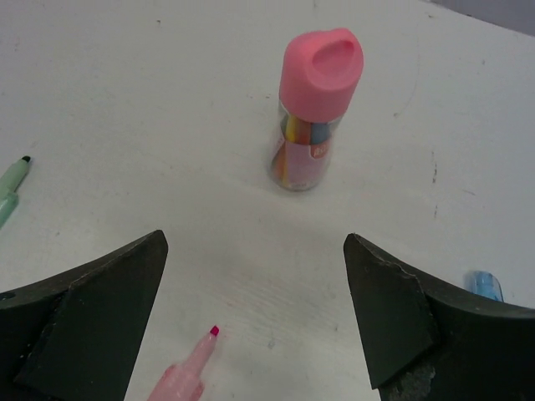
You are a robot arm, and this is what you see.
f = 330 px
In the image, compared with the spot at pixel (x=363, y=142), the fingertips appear lower.
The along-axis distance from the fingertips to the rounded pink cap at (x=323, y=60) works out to 7.6 centimetres.
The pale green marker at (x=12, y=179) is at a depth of 25.5 centimetres.
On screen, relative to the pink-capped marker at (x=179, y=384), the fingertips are higher.
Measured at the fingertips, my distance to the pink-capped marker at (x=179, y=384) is 11.9 centimetres.
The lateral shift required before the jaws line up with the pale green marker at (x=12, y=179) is 19.6 centimetres left.
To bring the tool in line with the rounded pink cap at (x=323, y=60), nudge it right.
